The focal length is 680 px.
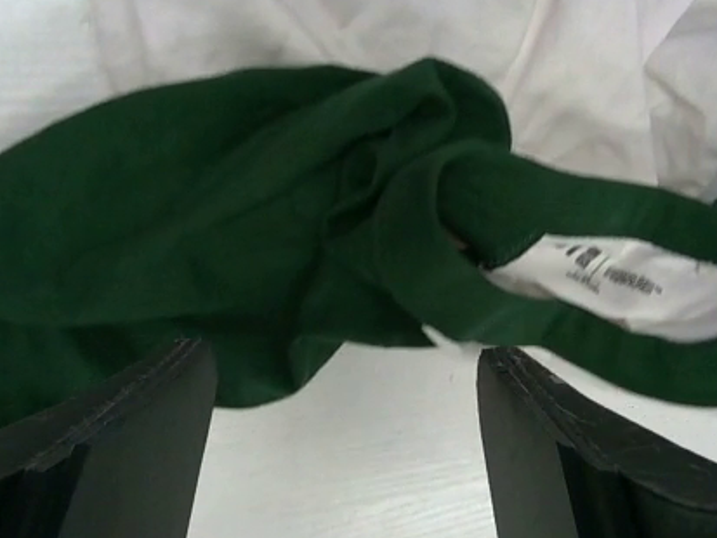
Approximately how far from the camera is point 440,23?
28.5 centimetres

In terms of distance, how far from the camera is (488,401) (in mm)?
139

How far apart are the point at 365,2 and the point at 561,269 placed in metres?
0.13

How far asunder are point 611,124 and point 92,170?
214mm

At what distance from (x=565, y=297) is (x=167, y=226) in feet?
0.51

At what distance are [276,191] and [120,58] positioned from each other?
0.266 ft

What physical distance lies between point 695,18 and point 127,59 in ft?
0.83

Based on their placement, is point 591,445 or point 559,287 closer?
point 591,445

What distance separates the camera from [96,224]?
0.24 meters

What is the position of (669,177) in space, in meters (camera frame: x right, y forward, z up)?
(0.145, 0.314, 0.043)

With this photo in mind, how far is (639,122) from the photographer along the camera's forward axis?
297 mm

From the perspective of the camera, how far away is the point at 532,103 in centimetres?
30.0

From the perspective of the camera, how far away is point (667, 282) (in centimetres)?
26.2

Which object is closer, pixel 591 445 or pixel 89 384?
pixel 591 445

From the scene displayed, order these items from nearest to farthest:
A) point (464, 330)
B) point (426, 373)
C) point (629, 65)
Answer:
point (464, 330) < point (629, 65) < point (426, 373)

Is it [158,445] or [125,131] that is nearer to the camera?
[158,445]

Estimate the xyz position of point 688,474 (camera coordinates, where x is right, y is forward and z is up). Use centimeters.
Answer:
(3.8, 7.6, -2.4)

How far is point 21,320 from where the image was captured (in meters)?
0.23

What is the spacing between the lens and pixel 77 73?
255mm

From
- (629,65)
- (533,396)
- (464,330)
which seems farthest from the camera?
(629,65)

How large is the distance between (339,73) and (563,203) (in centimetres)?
9.4

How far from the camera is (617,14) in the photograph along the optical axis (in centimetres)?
28.5

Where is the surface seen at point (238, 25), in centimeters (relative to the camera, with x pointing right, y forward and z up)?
(-4.6, 26.4, 9.5)
